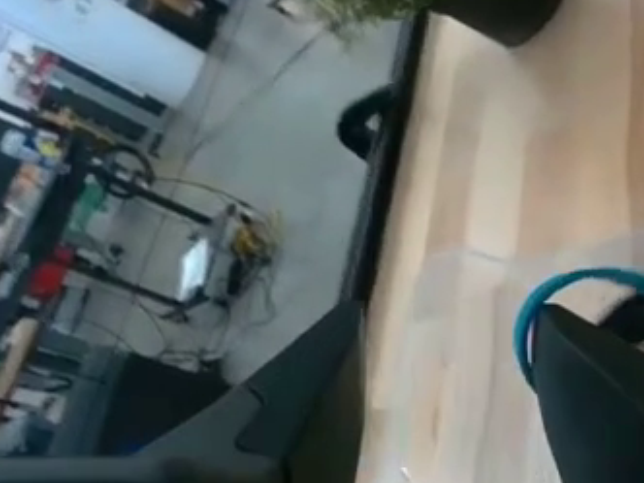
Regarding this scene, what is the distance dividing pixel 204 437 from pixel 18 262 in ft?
10.790

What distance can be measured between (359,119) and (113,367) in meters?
2.251

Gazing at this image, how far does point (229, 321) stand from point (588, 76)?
286.5 centimetres

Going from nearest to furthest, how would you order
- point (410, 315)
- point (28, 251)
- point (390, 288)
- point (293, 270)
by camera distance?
point (410, 315) → point (390, 288) → point (293, 270) → point (28, 251)

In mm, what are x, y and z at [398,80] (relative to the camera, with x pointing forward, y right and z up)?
(539, 67, 140)

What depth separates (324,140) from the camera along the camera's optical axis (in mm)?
3003

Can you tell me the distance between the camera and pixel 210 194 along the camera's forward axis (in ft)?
13.128

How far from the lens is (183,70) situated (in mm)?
4919

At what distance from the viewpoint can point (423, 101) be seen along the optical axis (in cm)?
52.2

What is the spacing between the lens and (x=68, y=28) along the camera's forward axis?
4544 mm

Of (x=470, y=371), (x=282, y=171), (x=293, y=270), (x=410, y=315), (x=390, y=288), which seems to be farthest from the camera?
(x=282, y=171)

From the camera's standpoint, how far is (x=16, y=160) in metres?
3.049

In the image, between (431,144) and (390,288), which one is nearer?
(390,288)

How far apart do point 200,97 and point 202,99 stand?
85 millimetres

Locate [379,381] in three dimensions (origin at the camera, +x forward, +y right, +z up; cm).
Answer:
(42.1, 3.9, -9.3)

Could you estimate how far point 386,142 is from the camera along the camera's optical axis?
0.517m

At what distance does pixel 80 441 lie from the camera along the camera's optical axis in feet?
7.979

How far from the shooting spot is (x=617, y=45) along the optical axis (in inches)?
13.66

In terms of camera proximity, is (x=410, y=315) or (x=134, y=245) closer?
(x=410, y=315)

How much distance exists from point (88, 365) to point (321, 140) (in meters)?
1.411

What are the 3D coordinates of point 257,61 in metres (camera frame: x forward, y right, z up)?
(4.642, -0.464, 1.323)

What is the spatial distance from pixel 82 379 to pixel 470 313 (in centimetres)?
251.7
